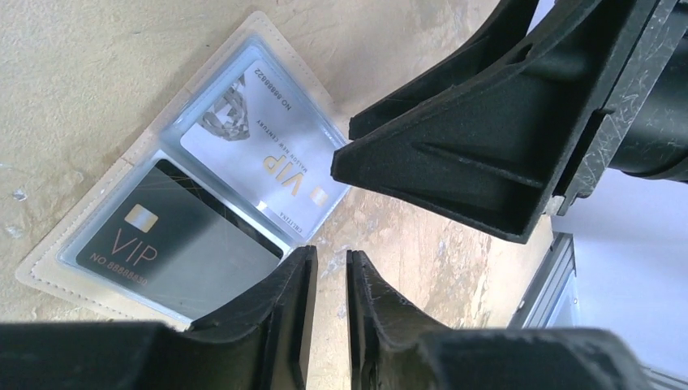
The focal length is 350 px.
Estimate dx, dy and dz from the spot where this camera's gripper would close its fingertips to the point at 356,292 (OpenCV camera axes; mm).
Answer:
(10, 1, -54)

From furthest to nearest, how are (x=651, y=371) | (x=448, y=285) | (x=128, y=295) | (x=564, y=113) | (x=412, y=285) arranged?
(x=651, y=371), (x=448, y=285), (x=412, y=285), (x=128, y=295), (x=564, y=113)

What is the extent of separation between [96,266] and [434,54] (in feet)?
0.91

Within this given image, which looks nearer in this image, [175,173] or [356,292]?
[356,292]

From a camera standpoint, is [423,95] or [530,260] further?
[530,260]

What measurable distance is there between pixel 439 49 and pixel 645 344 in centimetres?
66.0

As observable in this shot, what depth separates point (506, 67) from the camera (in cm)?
11.9

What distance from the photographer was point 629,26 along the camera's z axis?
10.2cm

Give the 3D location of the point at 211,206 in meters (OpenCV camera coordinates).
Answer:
(-0.068, 0.004, 0.172)

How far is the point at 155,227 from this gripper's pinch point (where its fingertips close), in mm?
82

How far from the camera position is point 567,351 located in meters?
0.03

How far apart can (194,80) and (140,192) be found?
59 mm

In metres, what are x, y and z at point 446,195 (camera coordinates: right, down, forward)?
(0.040, -0.001, 0.145)

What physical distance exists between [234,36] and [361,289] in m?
0.15

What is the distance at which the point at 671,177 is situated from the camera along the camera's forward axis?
0.15 meters

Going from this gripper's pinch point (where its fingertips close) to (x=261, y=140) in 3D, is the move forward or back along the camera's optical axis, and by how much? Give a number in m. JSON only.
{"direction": "forward", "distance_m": 0.026}

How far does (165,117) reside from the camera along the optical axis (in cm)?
16.1

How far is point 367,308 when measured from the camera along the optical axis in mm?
82

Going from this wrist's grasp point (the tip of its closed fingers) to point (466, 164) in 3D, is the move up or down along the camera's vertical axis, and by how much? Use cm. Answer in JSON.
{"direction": "up", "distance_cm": 3.8}

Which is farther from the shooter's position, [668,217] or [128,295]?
[668,217]

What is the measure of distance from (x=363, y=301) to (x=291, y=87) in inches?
5.06

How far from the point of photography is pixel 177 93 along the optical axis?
0.16m

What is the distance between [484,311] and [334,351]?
0.772 feet

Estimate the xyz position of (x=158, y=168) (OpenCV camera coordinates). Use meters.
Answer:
(-0.085, -0.013, 0.155)

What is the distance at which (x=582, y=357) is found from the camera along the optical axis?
0.103ft

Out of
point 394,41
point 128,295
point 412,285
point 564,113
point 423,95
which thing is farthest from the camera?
point 412,285

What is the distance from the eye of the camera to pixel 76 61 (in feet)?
0.45
